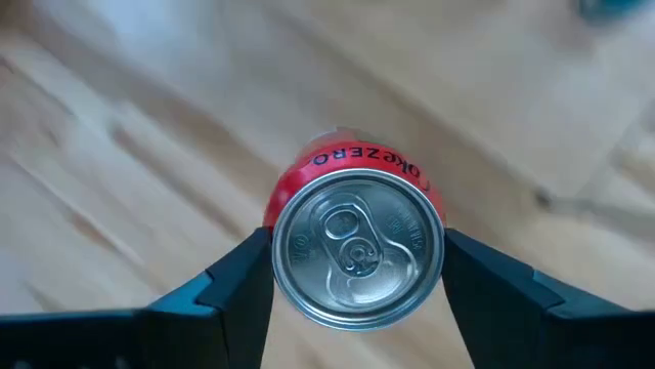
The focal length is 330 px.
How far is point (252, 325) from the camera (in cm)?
7.5
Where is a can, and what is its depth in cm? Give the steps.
Pixel: (353, 216)
Endpoints: (312, 319), (398, 152)
Size in pixels = sqrt((398 - 312)^2 + (319 - 152)^2) = 188 px
Actual size: about 5.9 cm
Depth = focal length * actual size / size in pixels = 330 * 5.9 / 188 = 10.4 cm
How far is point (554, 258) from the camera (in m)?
0.305
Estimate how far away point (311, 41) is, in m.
0.329
